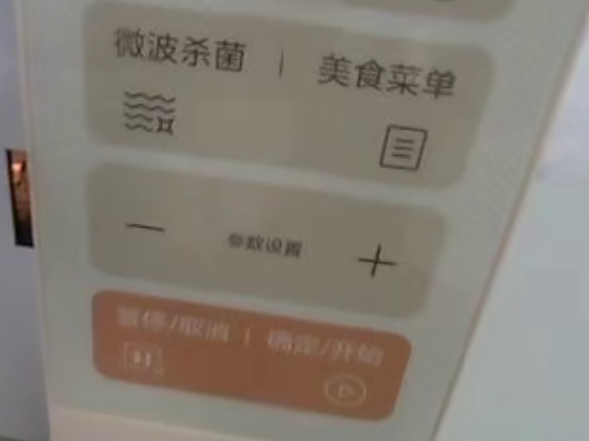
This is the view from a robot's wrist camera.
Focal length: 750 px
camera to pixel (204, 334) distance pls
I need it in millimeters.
It's about 135 millimeters away.

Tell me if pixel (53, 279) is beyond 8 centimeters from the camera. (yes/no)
yes

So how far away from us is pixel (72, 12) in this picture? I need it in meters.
It's 0.105 meters away.

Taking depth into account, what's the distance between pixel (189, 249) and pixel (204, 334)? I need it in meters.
Roughly 0.019 meters.

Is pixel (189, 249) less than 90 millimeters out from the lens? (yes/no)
no

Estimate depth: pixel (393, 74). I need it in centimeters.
The camera is 10.7 centimeters from pixel (393, 74).

